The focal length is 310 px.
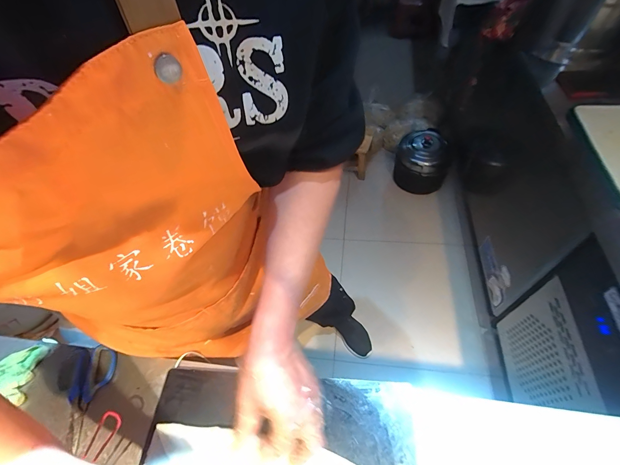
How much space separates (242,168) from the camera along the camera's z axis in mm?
258

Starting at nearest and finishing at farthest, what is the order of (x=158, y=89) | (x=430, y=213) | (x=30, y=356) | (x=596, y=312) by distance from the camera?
(x=158, y=89)
(x=30, y=356)
(x=596, y=312)
(x=430, y=213)

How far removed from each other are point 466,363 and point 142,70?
1405 mm

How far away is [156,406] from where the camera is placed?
49.6 cm

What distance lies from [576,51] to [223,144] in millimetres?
1115

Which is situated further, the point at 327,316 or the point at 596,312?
the point at 327,316

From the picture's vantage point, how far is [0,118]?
16.0cm

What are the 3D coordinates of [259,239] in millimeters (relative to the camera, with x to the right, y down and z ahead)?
(-78, 11, 484)

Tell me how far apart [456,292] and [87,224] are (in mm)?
1486

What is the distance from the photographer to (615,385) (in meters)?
0.60

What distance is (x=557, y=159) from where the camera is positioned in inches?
31.29

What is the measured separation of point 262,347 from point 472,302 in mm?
1258

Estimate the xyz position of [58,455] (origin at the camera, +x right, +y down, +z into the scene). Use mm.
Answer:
(-235, 209, 291)

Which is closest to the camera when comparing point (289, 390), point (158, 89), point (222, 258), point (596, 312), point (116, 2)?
point (116, 2)

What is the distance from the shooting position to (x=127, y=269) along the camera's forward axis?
0.906ft

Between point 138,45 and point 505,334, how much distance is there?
1237 millimetres

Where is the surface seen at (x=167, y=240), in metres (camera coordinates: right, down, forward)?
(-0.130, 0.007, 0.284)

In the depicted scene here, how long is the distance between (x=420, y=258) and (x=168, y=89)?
159.6cm

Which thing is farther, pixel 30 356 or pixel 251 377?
pixel 30 356

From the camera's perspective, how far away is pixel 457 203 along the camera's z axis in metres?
1.57

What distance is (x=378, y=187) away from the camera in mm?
1847

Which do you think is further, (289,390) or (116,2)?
(289,390)

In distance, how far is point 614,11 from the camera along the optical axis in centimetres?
72.6
